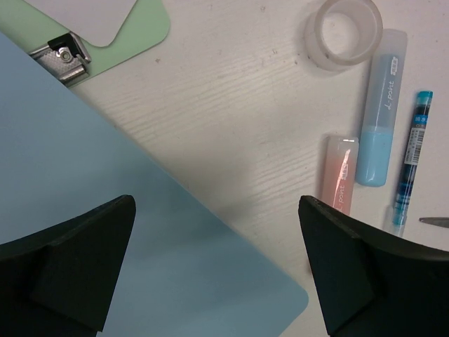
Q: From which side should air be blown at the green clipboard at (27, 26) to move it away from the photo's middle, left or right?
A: right
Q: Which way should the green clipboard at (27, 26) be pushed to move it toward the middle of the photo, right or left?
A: right
